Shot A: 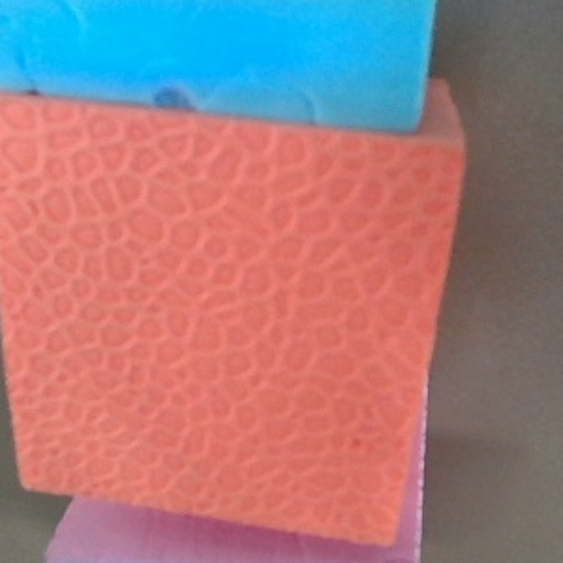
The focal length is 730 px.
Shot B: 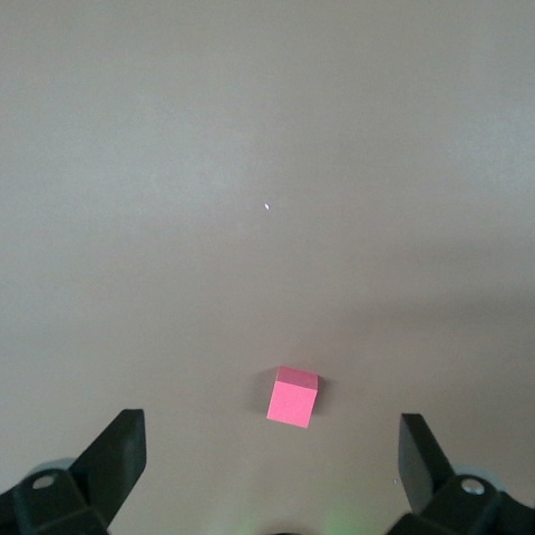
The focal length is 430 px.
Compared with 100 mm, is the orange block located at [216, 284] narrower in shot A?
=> yes
